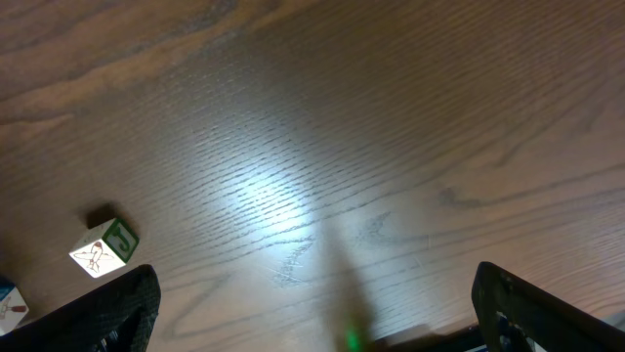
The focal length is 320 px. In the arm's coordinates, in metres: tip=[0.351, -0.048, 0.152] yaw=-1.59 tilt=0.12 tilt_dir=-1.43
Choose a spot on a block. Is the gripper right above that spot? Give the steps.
Block: pixel (103, 252)
Going straight down, the gripper lands at: (286, 135)
Gap right in the image ≈ -0.143 m
Gap up in the image ≈ -0.082 m
Image right, in the arm's axes = (cos(yaw), sin(yaw)) = (cos(-1.59), sin(-1.59)) = (-0.019, -1.000)
Image up, in the arm's axes = (-sin(yaw), cos(yaw)) = (1.000, -0.019)
Move = gap right * image right + gap up * image up = -0.143 * (-0.019, -1.000) + (-0.082) * (1.000, -0.019) = (-0.079, 0.145) m
Goal = tip + move = (0.351, -0.048) + (-0.079, 0.145) = (0.272, 0.097) m
Length of the move = sqrt((-0.079)^2 + 0.145^2) = 0.165 m
Lined up (within 0.02 m)? 0.165 >= 0.02, so no
